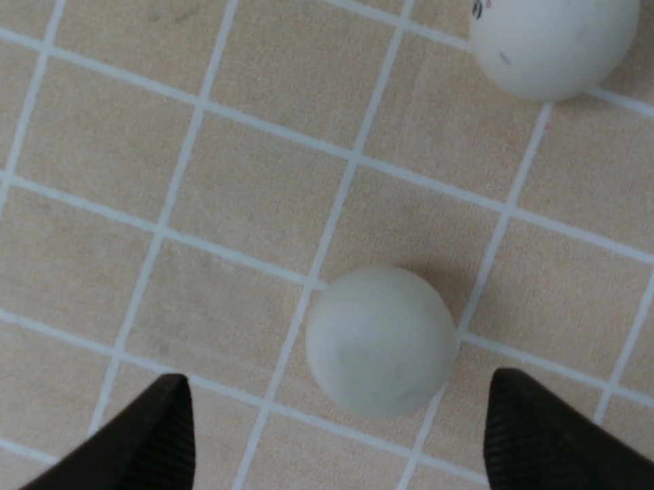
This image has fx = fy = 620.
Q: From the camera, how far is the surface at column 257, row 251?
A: about 18.7 centimeters
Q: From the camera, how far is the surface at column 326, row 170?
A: about 18.5 centimeters
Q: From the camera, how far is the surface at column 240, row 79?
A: about 18.3 centimeters
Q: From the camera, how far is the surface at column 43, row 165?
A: about 18.5 centimeters
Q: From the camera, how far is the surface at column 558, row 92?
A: about 15.7 centimeters
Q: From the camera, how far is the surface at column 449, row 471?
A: about 19.1 centimeters
